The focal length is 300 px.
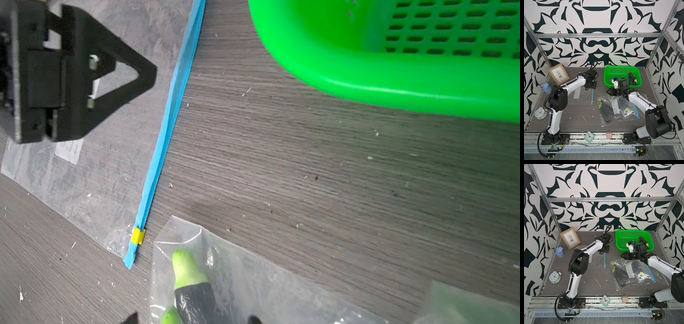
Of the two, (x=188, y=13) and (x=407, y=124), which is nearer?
(x=407, y=124)

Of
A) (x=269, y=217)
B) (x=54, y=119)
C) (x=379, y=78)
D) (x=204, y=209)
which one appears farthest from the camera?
(x=204, y=209)

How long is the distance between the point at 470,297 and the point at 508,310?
13 mm

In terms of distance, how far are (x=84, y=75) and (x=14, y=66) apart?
0.03 metres

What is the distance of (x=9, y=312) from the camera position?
33.7cm

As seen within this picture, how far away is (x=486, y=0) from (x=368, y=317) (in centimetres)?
16.9

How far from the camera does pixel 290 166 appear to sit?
0.704 ft

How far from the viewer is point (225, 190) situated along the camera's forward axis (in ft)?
0.76

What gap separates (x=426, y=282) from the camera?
0.18 m

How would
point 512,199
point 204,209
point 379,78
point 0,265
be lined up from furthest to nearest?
1. point 0,265
2. point 204,209
3. point 512,199
4. point 379,78

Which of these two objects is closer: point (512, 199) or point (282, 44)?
point (282, 44)

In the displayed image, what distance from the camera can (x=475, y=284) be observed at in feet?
0.56

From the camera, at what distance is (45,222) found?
329 mm

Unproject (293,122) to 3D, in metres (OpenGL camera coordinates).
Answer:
(0.021, 0.026, -0.219)

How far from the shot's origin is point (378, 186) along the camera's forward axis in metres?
0.19

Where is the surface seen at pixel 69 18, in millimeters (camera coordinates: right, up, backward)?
(-99, 70, -138)

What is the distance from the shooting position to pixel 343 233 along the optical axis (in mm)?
196

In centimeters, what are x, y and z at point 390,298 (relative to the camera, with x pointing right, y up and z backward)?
(6.8, -7.0, -18.2)

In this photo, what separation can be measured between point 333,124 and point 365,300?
9.9cm

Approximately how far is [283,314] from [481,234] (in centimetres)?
11.3

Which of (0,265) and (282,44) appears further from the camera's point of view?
(0,265)

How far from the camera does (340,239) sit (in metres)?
0.20
